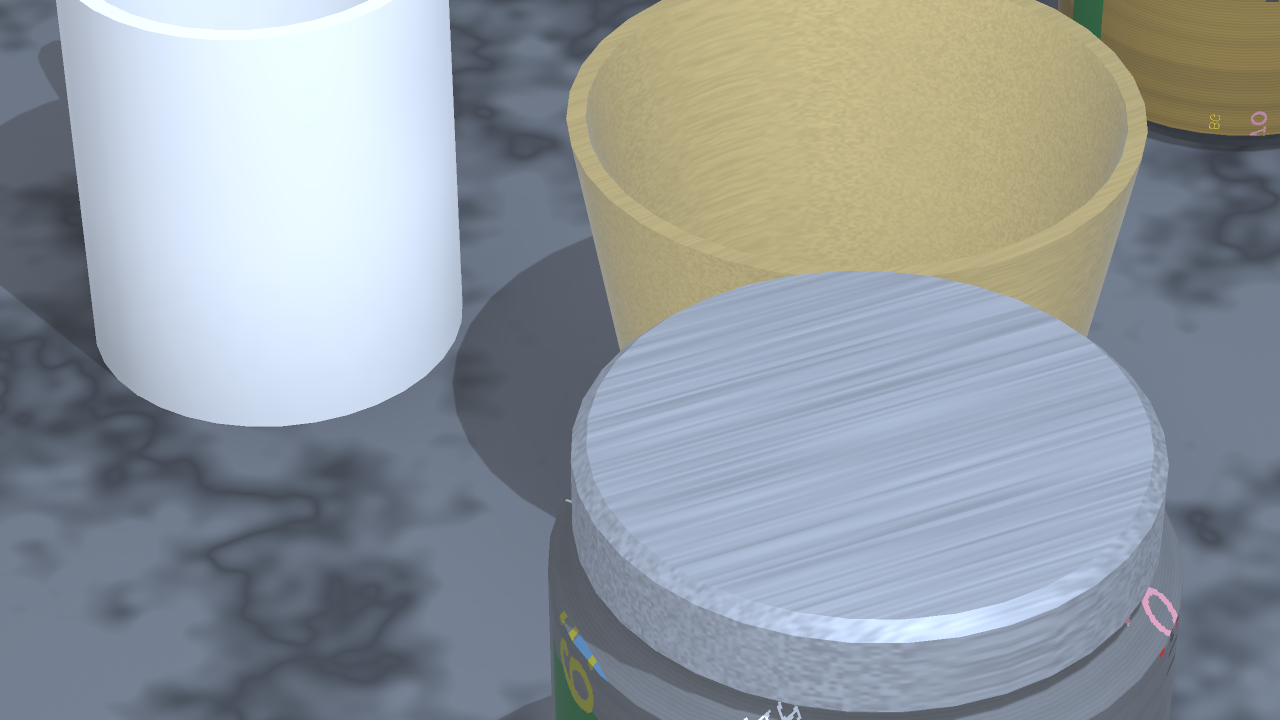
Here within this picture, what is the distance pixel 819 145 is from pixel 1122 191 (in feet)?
0.257

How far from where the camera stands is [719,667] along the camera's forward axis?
1.486 feet

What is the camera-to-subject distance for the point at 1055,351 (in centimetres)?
48.6

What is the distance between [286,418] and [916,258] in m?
0.112

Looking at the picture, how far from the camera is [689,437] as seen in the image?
0.472 m

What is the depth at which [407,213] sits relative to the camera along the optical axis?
63.0 cm

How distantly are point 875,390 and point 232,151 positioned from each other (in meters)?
0.165

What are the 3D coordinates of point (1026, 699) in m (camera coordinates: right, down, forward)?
(0.047, 0.042, 0.456)

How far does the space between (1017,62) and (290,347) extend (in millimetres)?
132

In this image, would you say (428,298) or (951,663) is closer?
(951,663)

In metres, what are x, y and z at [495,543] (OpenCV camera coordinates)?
(-0.024, 0.030, 0.616)

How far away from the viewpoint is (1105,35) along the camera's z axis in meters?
0.706

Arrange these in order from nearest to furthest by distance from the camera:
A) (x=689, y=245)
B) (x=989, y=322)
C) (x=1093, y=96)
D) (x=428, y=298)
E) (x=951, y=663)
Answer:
1. (x=951, y=663)
2. (x=989, y=322)
3. (x=689, y=245)
4. (x=1093, y=96)
5. (x=428, y=298)

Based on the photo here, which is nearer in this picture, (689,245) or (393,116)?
(689,245)

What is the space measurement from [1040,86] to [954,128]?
0.80 inches

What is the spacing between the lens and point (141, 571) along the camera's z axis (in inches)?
24.07

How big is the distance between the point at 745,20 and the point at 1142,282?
0.340ft

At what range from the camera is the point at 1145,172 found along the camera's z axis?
0.703 meters

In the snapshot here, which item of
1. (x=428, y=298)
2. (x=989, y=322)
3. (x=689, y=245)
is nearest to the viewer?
(x=989, y=322)

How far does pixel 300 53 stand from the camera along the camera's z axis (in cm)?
59.9

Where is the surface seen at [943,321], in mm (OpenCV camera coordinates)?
(40, -5, 492)

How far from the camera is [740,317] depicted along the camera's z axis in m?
0.493

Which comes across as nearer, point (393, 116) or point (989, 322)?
point (989, 322)
